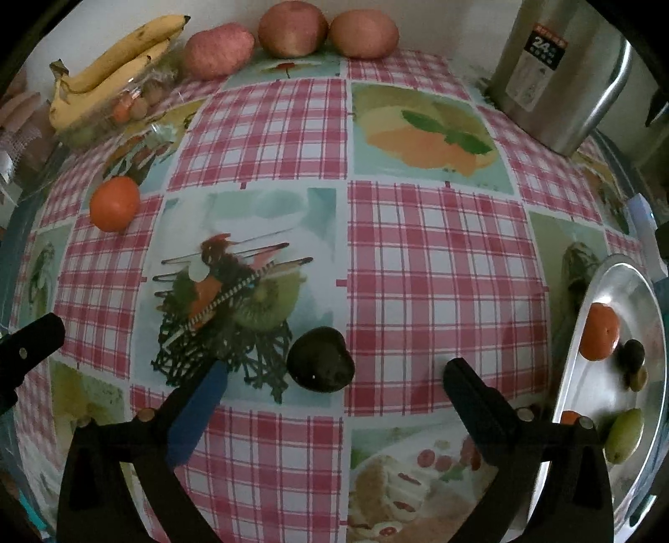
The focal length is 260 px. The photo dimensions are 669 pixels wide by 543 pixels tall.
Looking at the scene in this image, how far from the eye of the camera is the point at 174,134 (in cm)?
15.5

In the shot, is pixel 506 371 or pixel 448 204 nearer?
pixel 506 371

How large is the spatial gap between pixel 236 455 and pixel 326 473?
0.141ft

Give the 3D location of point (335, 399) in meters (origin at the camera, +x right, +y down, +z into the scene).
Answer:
(0.001, 0.049, 0.105)

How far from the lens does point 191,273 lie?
4.81 inches

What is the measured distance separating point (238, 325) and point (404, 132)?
158mm

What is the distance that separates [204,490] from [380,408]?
0.10 meters

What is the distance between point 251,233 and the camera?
12.7 cm

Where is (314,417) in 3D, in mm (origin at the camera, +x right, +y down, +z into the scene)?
(-9, 58, 103)

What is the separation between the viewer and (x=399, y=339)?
0.368ft

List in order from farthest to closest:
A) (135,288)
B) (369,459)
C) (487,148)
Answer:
(487,148) → (135,288) → (369,459)

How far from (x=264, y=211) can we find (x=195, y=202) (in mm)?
48

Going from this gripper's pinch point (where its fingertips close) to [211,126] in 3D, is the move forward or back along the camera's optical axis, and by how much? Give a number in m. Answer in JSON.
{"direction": "forward", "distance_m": 0.024}

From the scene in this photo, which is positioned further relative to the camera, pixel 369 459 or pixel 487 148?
pixel 487 148

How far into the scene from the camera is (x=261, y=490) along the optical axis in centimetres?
9.2

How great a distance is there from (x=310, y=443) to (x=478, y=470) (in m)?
0.09

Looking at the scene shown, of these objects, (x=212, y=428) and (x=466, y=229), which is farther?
(x=466, y=229)

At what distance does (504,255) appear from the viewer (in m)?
0.12

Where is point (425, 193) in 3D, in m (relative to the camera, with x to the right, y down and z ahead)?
(0.053, -0.054, 0.134)

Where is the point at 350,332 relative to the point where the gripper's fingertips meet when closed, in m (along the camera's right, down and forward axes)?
(0.006, -0.016, -0.016)

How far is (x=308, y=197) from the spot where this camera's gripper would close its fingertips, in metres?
0.09

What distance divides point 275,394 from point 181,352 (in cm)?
5.4

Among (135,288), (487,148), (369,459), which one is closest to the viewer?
(369,459)

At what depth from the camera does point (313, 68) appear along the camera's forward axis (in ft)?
0.58

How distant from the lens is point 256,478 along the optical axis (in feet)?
0.31

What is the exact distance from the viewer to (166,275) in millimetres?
122

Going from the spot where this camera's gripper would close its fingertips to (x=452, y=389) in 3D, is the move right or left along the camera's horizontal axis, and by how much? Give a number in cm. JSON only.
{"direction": "right", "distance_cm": 4.7}
